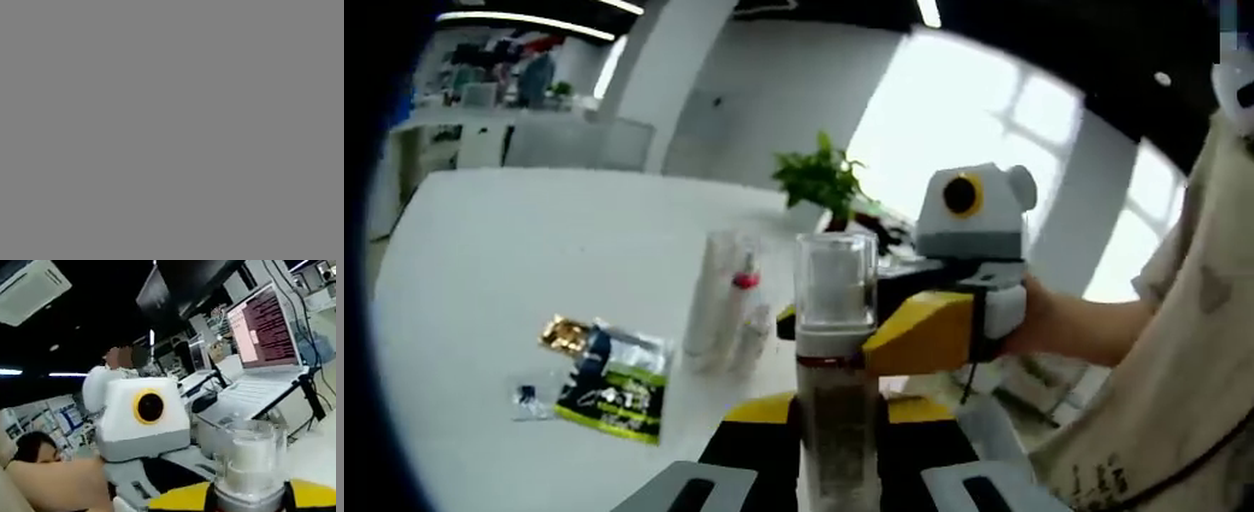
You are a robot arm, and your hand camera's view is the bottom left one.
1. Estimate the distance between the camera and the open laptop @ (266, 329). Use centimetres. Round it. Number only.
63
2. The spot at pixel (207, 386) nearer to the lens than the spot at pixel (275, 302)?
No
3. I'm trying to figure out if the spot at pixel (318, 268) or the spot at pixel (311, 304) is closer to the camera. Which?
spot at pixel (311, 304)
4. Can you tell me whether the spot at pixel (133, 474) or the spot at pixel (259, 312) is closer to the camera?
spot at pixel (133, 474)
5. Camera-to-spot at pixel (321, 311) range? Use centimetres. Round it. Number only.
303
